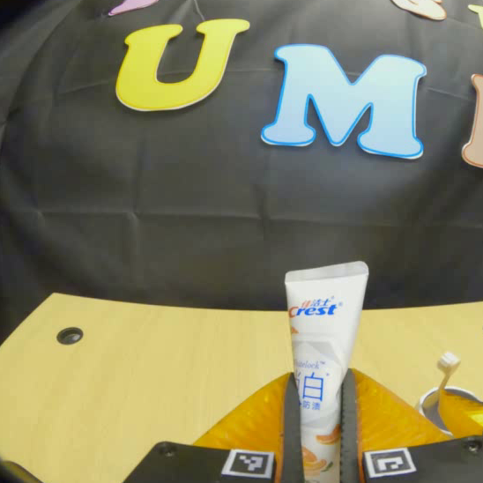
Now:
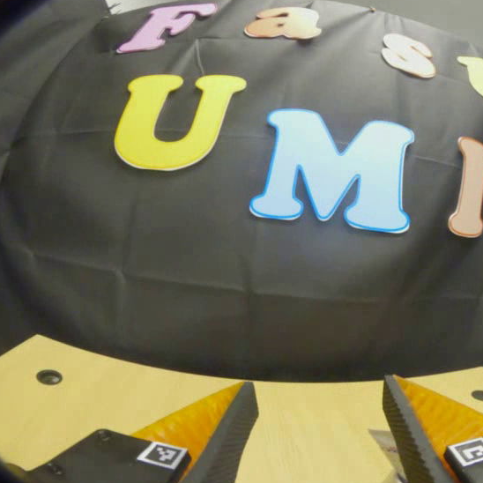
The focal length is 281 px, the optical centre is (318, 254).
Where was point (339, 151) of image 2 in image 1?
[351, 81]
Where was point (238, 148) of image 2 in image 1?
[245, 83]
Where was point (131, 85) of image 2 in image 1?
[128, 39]
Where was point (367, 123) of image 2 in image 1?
[378, 57]
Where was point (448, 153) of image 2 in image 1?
[461, 88]
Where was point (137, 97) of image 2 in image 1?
[135, 48]
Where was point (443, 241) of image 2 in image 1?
[457, 171]
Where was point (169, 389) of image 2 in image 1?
[191, 326]
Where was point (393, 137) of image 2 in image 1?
[405, 69]
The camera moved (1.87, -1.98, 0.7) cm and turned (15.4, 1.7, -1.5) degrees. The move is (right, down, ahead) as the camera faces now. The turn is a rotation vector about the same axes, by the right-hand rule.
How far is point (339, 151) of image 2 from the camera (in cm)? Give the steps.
In image 1: (351, 81)
Lens distortion: too large to triangulate
Depth ≈ 72.4 cm
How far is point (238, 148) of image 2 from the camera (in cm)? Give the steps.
In image 1: (245, 83)
Lens distortion: too large to triangulate
Depth ≈ 66.9 cm
